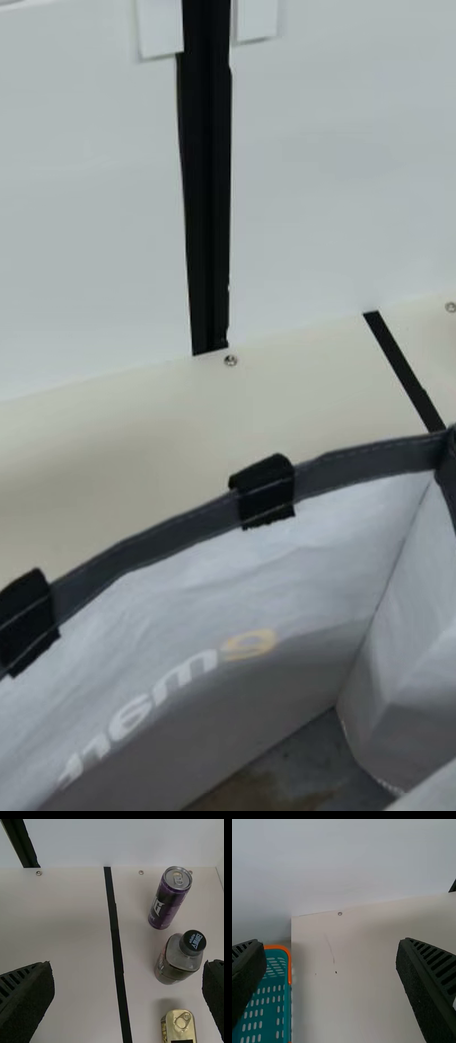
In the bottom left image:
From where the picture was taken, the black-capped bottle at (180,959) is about 37 cm away.
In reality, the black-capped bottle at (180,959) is 7 cm wide.
